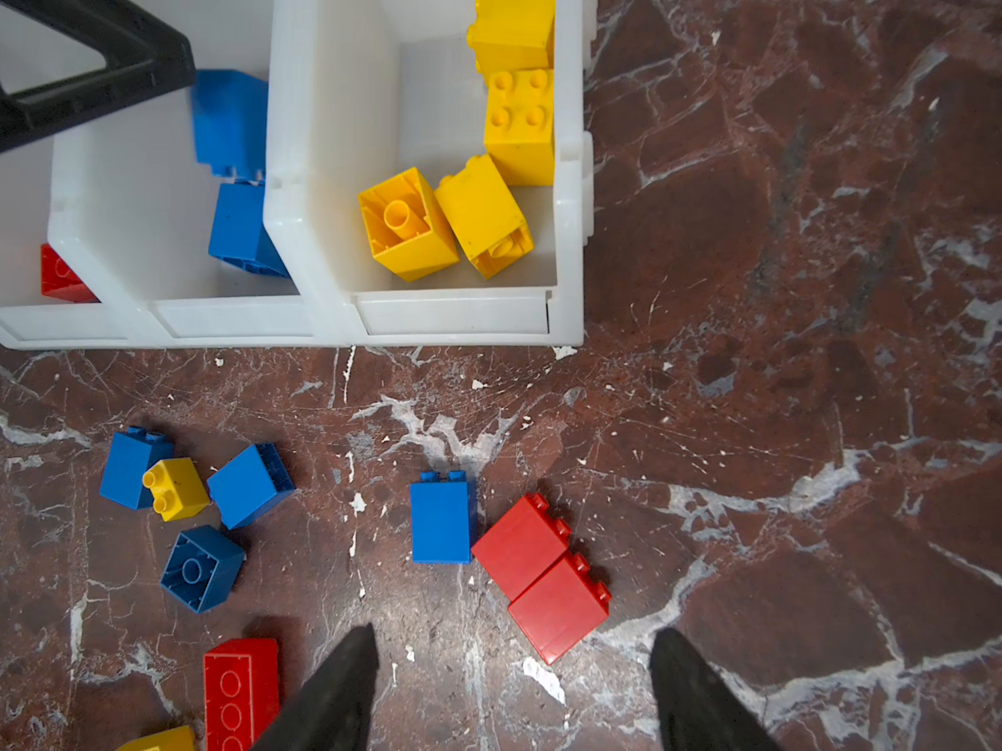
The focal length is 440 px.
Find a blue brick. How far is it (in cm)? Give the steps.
Pixel: (251, 483)
Opposite edges: (231, 460), (267, 510)
Size in pixels = √((267 − 231)² + (510 − 460)²) = 62 px
Physical size ≈ 3.6 cm
Distance from the camera = focal length × physical size / size in pixels = 440 × 3.6 / 62 = 25.5 cm
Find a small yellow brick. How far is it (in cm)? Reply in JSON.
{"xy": [521, 91], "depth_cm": 20.1}
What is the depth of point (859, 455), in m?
0.20
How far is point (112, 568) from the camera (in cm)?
29.1
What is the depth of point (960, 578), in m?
0.19
